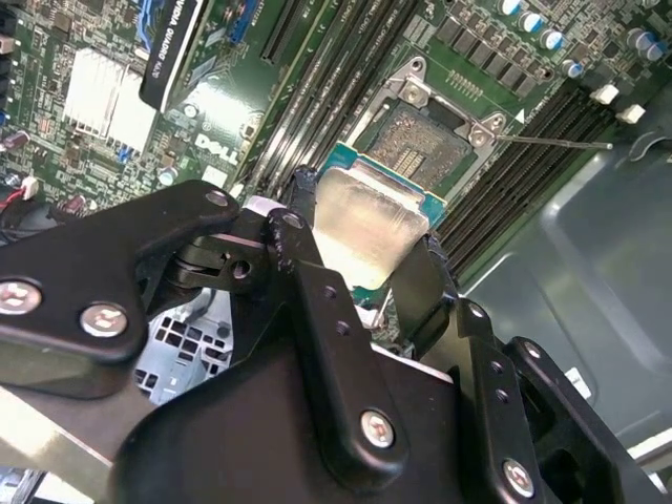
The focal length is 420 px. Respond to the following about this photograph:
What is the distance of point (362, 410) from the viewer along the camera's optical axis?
0.206 ft

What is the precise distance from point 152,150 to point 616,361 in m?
0.263

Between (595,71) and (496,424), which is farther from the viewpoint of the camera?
(595,71)

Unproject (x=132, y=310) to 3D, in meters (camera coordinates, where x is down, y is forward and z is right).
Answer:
(0.009, 0.064, -0.031)

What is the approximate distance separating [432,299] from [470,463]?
0.063 m

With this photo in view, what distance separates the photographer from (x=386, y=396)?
6.8 cm

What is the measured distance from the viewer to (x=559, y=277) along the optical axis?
23.0cm

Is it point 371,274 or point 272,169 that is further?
point 272,169

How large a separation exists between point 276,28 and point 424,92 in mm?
82

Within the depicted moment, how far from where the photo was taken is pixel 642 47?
0.202m

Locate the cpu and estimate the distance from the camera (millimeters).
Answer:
(362, 223), 145 millimeters

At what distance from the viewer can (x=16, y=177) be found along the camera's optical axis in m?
0.256

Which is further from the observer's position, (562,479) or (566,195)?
(566,195)

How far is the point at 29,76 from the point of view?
0.725ft

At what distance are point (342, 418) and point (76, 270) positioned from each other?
4.7 centimetres

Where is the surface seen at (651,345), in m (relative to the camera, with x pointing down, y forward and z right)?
(0.040, 0.172, 0.132)

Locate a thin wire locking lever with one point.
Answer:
[555,141]

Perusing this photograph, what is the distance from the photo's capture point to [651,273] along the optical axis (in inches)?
7.32

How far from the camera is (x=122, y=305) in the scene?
0.209 ft
